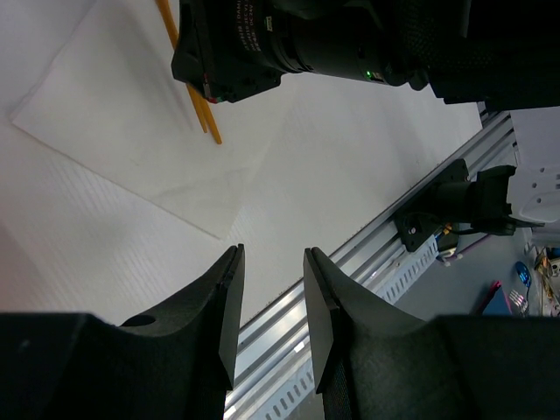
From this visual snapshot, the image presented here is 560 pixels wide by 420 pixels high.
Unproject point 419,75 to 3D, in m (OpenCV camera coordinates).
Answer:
(0.059, -0.058, 0.146)

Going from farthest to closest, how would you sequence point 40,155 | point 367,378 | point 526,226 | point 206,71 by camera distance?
point 526,226, point 40,155, point 206,71, point 367,378

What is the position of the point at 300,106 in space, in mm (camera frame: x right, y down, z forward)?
(23, -125, 405)

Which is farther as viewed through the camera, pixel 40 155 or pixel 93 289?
pixel 93 289

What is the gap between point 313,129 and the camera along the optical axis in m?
0.417

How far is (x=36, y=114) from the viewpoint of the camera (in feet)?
0.865

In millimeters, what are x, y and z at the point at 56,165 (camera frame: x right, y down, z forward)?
(-180, -37, 272)

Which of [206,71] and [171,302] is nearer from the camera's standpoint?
[171,302]

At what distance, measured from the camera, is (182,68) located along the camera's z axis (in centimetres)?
26.7

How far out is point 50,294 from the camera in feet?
0.894

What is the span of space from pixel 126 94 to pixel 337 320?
0.974 ft

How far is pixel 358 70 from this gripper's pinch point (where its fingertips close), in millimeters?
91

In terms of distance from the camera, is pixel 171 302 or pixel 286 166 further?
pixel 286 166

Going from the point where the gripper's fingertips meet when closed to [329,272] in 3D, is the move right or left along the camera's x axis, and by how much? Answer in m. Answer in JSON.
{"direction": "right", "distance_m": 0.019}

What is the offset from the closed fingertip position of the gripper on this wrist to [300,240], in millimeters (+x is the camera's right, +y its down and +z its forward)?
(27, 15, 262)

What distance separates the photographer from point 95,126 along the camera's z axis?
11.29 inches

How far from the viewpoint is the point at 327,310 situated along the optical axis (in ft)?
0.272

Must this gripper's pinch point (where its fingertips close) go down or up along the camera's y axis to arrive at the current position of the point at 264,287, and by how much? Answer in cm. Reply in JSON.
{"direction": "down", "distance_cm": 6.6}

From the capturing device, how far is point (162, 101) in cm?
31.7

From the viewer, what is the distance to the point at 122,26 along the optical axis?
0.970 ft

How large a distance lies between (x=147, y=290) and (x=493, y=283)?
65.0 cm

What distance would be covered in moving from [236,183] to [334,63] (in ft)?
0.716

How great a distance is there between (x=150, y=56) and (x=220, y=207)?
15.4cm

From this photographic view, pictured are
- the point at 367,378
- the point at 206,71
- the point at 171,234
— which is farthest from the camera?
the point at 171,234

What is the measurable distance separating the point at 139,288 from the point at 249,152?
17.4 centimetres

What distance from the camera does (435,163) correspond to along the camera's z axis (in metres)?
0.561

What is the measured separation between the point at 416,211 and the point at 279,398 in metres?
0.320
